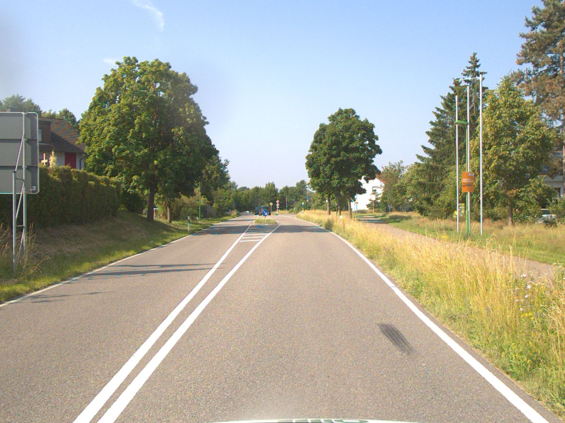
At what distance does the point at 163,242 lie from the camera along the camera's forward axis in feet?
84.5

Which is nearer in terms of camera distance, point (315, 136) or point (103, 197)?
point (103, 197)

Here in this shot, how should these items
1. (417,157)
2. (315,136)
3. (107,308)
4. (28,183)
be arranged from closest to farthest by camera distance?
(107,308) → (28,183) → (315,136) → (417,157)

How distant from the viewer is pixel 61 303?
31.7 feet

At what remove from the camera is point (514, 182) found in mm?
33359

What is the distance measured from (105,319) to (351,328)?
3358 millimetres

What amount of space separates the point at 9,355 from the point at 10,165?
8.11 m

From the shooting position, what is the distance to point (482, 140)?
1149 inches

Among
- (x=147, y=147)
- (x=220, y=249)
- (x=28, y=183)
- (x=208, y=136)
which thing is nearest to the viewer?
(x=28, y=183)

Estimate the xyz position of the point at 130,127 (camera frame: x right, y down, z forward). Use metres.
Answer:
(-10.27, -5.44, 38.61)

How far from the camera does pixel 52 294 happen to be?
10724 millimetres

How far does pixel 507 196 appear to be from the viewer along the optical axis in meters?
32.4

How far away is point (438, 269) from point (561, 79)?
37043 mm

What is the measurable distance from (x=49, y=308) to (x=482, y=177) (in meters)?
29.1

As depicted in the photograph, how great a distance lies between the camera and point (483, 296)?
6607 mm

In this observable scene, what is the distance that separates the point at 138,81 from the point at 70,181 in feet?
54.2

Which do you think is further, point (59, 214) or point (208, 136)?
point (208, 136)

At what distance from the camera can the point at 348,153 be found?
5118 centimetres

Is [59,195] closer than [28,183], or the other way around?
[28,183]

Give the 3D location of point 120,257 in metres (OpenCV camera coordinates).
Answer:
(-5.13, 1.38, 18.17)

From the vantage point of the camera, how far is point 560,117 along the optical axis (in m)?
42.0

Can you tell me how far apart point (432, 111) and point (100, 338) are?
6378cm

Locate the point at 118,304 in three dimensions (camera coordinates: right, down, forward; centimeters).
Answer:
(-263, 142, 921)
